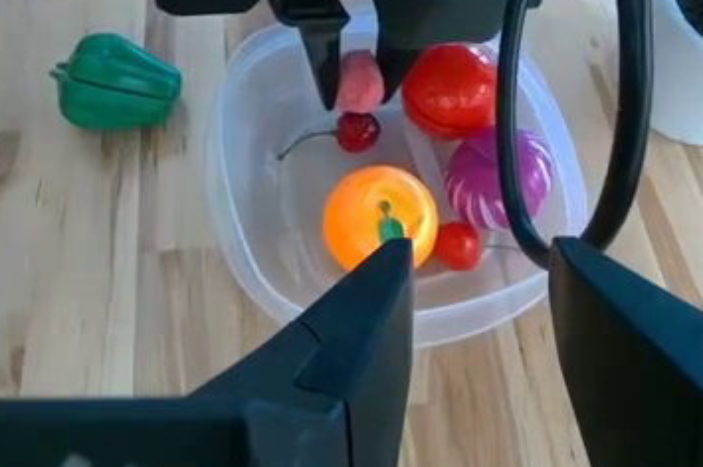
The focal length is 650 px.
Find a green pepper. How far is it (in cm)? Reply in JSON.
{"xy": [115, 84], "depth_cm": 30.6}
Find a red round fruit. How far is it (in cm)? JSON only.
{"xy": [460, 248], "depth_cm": 31.4}
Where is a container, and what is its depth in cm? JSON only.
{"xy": [266, 192], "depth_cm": 33.3}
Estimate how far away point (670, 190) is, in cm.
38.0
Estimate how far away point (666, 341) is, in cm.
6.9
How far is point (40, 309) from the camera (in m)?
0.284
